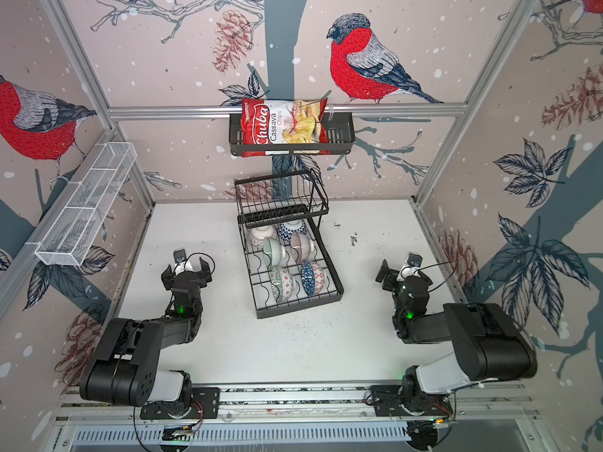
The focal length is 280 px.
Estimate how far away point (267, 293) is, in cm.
93.2
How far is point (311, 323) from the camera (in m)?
0.888
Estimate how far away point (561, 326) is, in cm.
66.2
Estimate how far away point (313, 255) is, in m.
1.011
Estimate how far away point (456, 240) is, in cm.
103.5
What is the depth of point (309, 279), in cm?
96.9
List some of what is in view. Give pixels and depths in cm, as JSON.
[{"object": "white red dotted bowl", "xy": [260, 234], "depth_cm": 103.3}, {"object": "orange and blue patterned bowl", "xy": [286, 229], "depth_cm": 104.8}]
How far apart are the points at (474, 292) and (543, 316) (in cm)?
24.5
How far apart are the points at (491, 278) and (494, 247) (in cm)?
11.4
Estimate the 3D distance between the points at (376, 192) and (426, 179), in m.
0.200
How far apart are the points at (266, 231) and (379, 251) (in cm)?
43.7
